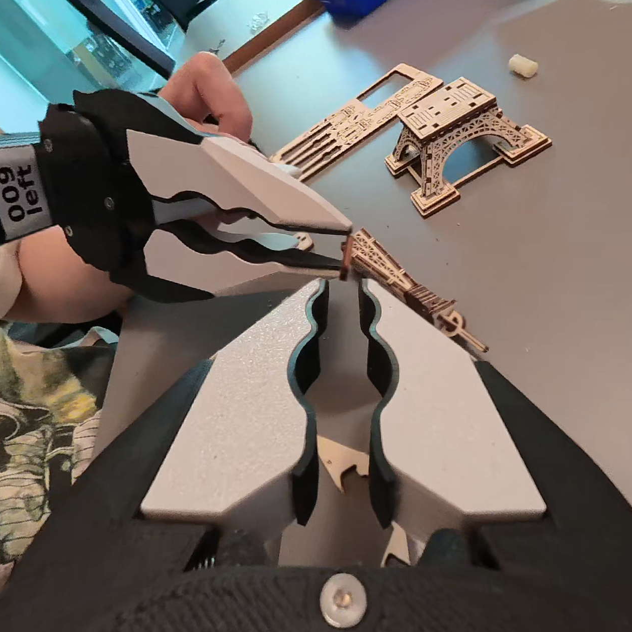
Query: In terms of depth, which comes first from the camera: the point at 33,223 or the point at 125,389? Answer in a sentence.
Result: Comparing the point at 33,223 with the point at 125,389, the nearer to the camera is the point at 33,223.
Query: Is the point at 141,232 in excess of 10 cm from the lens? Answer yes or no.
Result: yes
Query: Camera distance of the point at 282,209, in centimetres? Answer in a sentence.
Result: The point at 282,209 has a depth from the camera of 15.2 cm.
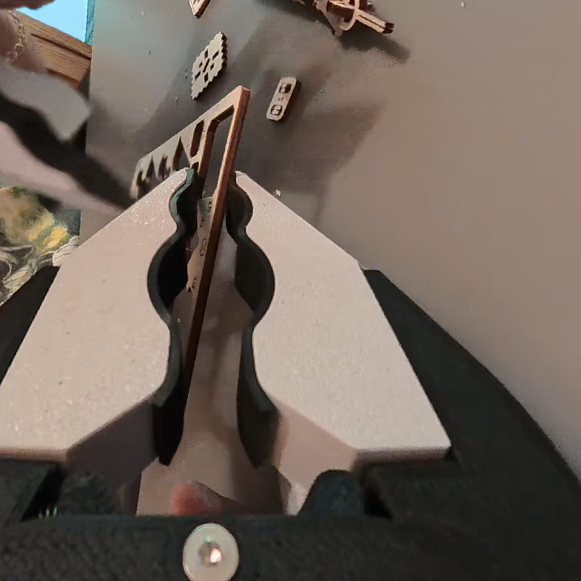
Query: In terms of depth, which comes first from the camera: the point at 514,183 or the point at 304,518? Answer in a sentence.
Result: Comparing the point at 514,183 with the point at 304,518, the nearer to the camera is the point at 304,518.
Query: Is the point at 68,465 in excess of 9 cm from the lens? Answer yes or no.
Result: no
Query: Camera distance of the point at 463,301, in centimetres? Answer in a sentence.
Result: The point at 463,301 has a depth from the camera of 11.1 cm.
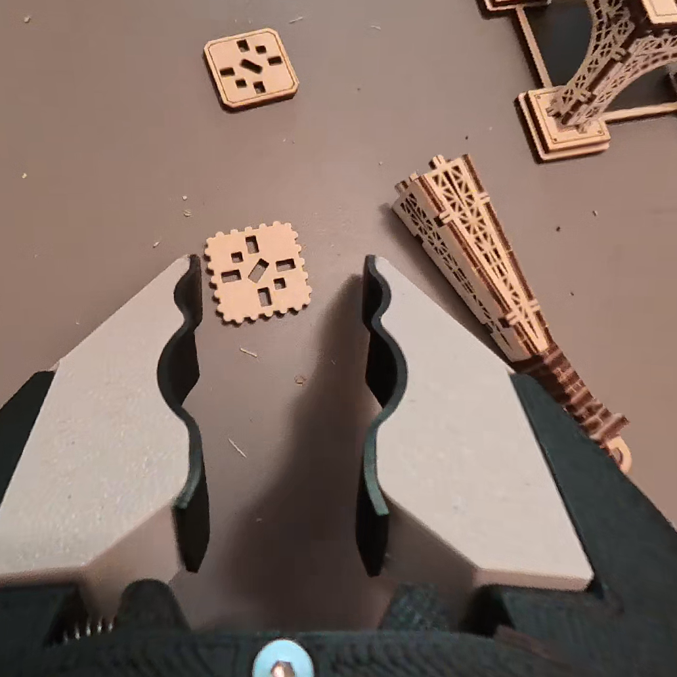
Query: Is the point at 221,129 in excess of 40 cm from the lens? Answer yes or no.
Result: no
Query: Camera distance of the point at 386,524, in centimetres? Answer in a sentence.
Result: The point at 386,524 has a depth from the camera of 7.4 cm.
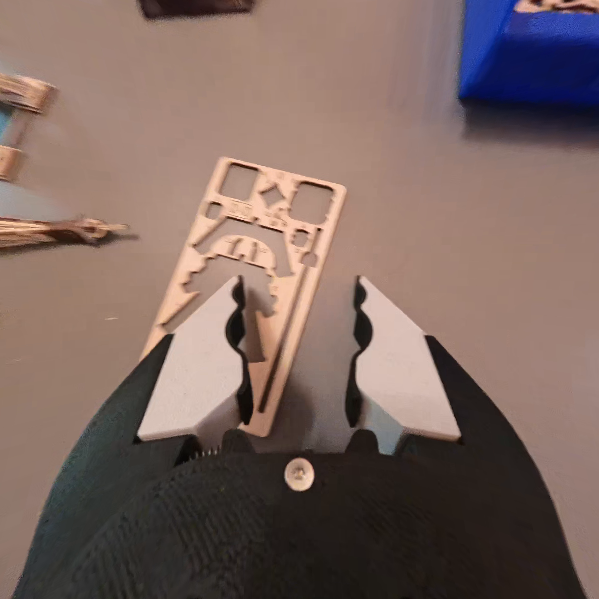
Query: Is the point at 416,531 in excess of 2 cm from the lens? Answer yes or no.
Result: yes
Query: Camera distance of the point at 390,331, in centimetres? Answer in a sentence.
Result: The point at 390,331 has a depth from the camera of 9.2 cm.
